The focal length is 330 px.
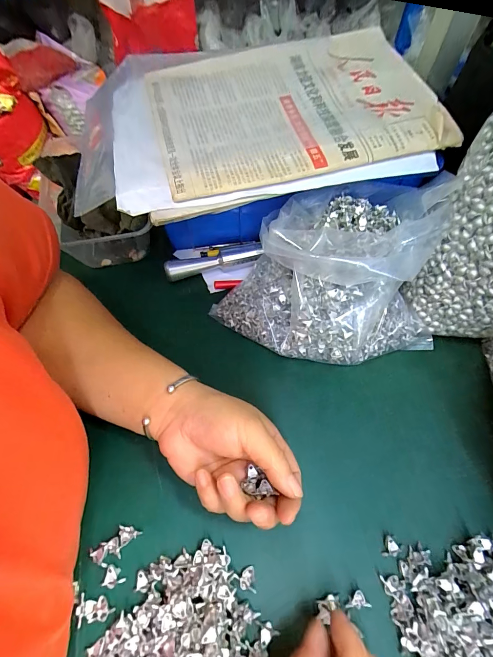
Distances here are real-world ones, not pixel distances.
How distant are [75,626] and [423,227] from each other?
1.281ft

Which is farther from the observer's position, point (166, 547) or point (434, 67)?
point (434, 67)

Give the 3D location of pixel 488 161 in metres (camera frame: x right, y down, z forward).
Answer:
(0.177, -0.121, 0.240)

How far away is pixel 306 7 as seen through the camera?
3.826 feet

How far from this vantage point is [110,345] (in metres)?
0.265

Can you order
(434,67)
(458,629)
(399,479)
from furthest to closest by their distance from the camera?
(434,67), (399,479), (458,629)

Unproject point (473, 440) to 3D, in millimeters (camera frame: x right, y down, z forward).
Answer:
(200, 98, 289)

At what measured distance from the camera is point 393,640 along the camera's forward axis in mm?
226

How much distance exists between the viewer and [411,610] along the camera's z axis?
229mm

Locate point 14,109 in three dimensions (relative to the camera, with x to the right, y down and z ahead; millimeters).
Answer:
(-917, -869, 1304)

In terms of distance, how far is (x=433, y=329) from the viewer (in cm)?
31.0

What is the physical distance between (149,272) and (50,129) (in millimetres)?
1606

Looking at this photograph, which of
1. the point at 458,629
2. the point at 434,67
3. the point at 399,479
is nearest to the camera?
the point at 458,629

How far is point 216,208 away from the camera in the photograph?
0.287 metres

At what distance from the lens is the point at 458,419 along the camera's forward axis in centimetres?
29.7

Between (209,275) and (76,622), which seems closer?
(76,622)

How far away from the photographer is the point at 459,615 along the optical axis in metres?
0.219

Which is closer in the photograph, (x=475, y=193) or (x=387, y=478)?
(x=475, y=193)

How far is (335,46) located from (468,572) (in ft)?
1.665

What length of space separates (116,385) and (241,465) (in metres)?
0.112

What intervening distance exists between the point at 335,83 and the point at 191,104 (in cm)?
15.3

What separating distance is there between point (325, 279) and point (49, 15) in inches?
106.06

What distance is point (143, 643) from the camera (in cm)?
22.1
